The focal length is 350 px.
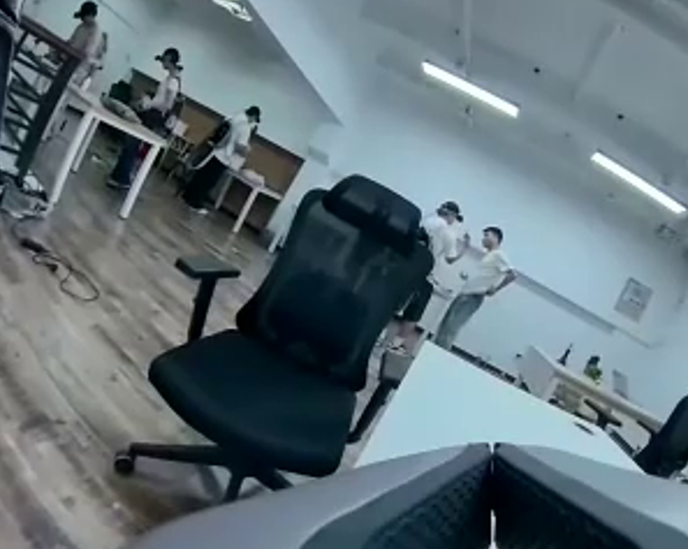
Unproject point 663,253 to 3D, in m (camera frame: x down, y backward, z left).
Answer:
(-0.295, -3.446, -4.290)

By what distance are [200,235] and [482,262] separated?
306.6 cm

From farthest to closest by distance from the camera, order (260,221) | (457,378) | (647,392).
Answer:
1. (260,221)
2. (647,392)
3. (457,378)

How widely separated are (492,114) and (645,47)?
244.9 centimetres

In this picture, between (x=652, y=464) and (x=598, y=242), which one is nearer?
(x=652, y=464)

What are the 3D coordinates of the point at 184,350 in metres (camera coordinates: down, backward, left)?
(0.196, -0.964, 0.429)

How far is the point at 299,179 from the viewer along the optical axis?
5372mm

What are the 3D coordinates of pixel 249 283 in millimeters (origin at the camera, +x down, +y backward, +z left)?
(82, -3347, 857)

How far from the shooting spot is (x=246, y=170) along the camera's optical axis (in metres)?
5.373

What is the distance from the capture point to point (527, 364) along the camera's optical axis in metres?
2.571

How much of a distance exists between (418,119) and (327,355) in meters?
4.544

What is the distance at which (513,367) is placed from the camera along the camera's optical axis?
13.926ft

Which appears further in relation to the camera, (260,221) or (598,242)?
(260,221)

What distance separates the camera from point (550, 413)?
76.3 cm

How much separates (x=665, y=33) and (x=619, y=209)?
286.8cm

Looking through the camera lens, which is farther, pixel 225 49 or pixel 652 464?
pixel 225 49

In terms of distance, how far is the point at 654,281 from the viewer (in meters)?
3.495

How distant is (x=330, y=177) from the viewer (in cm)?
521.8

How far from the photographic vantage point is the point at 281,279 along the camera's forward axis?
1231mm

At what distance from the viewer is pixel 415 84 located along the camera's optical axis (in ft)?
15.673

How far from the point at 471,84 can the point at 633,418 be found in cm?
348.9

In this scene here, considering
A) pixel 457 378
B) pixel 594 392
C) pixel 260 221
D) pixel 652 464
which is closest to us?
pixel 457 378

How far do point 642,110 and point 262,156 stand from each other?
520.5cm
